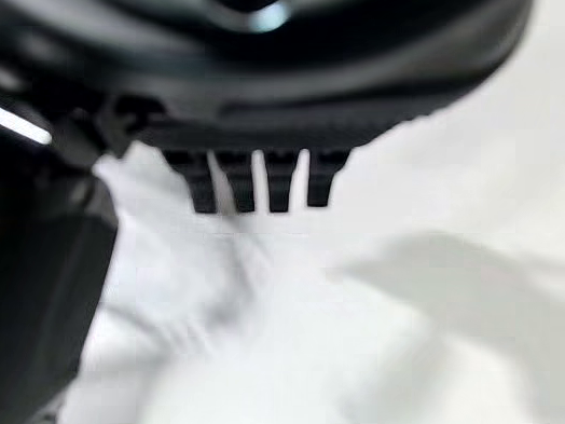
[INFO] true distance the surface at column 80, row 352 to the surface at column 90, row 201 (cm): 3.5
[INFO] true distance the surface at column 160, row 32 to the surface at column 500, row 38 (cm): 5.6
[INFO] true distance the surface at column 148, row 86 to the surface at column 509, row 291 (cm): 24.5
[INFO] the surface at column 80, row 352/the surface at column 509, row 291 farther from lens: surface at column 509, row 291
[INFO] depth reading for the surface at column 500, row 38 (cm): 5.8
